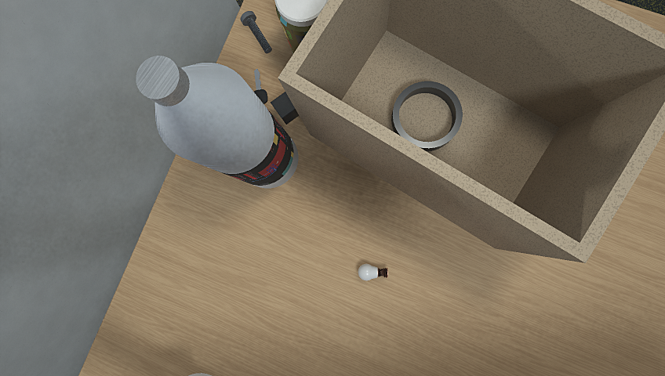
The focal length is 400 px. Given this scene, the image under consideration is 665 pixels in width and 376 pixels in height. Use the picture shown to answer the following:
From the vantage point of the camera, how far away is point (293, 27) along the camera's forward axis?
468mm

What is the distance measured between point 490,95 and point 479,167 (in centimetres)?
10.2

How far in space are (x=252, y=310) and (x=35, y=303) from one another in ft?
1.791

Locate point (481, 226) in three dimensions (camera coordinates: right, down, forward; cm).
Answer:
(16.6, 4.3, 44.0)

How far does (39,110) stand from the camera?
2.090ft

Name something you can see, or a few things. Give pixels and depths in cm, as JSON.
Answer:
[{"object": "bulb", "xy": [372, 272], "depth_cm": 52.5}, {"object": "key", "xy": [259, 89], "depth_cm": 58.0}, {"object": "bottle", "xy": [217, 121], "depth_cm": 31.0}]

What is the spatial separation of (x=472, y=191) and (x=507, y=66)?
23.5 centimetres

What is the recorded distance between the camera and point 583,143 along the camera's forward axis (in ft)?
1.411

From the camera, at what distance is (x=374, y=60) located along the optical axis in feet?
1.874

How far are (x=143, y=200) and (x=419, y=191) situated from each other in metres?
0.813

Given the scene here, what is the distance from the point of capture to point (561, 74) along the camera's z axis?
1.434 feet

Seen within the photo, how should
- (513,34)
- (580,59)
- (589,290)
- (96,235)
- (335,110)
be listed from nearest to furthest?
(335,110)
(580,59)
(513,34)
(589,290)
(96,235)

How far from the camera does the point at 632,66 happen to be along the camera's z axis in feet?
1.201

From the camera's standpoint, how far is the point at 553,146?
518 mm

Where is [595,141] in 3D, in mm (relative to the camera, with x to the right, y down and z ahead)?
(270, -48, 405)

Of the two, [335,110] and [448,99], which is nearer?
[335,110]

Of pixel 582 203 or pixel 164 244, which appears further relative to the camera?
pixel 164 244

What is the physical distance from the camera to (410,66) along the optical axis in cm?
56.6
